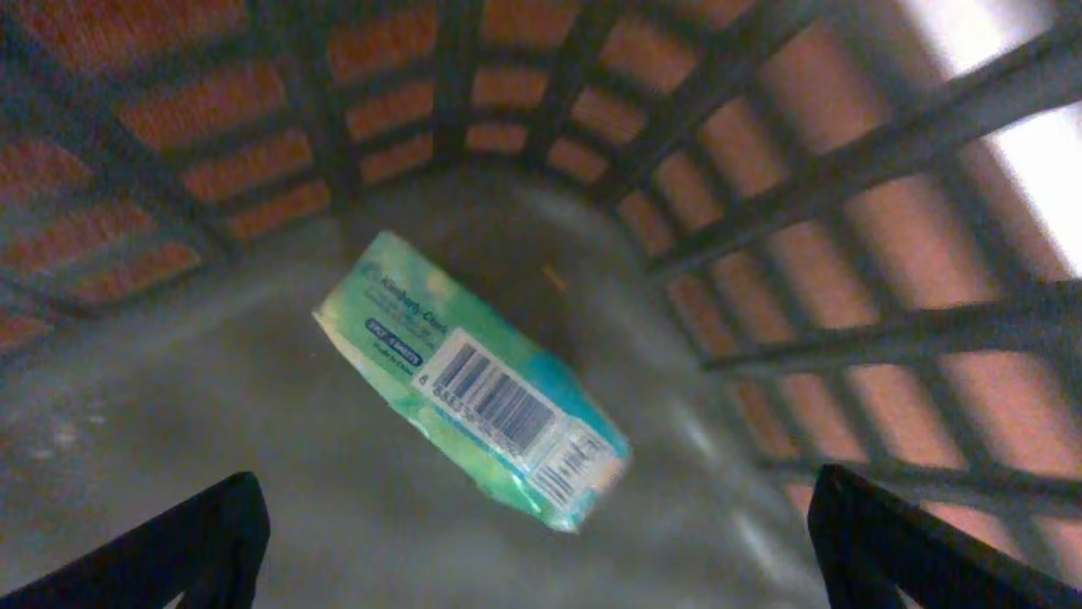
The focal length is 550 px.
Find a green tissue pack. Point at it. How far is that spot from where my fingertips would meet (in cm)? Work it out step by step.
Where the fingertips would meet: pixel (538, 500), depth ~ 9.5 cm
Green tissue pack: pixel (482, 389), depth ~ 12.4 cm
Forward = object depth - fingertip depth = 12.4 - 9.5 = 2.9 cm
Right of the fingertips ~ -1.3 cm
Down from the fingertips ~ -1.5 cm
Distance = sqrt(forward**2 + right**2 + down**2) = sqrt(2.9**2 + (-1.3)**2 + (-1.5)**2) = 3.5 cm
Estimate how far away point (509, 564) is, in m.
0.17
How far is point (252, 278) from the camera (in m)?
0.16
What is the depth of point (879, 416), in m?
0.13
